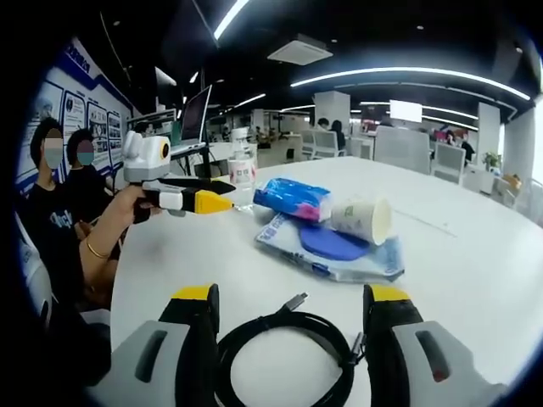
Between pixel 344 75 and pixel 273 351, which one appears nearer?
pixel 273 351

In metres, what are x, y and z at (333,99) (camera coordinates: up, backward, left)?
(3.349, -4.734, -1.430)

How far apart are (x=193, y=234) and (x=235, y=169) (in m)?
0.156

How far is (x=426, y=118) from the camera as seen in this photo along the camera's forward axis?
3610mm

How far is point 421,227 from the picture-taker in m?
0.304

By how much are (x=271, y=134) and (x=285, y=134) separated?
51.6cm

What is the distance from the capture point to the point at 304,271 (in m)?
0.227

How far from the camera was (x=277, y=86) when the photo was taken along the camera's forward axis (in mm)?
4954

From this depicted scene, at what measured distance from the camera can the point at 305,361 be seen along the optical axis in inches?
4.57

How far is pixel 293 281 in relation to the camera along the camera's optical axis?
0.698ft

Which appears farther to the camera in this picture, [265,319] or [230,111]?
[230,111]

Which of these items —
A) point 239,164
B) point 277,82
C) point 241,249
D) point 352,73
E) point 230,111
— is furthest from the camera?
point 230,111

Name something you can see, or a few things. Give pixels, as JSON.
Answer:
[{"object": "water bottle", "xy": [243, 176]}, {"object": "coiled black cable", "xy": [284, 356]}]

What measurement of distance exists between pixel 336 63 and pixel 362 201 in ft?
15.981

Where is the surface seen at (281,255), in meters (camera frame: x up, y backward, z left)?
(-0.069, -0.254, 0.008)

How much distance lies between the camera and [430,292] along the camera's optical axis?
0.160 m

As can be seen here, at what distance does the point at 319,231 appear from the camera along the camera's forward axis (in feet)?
0.935

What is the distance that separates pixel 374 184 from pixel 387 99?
5.455 metres
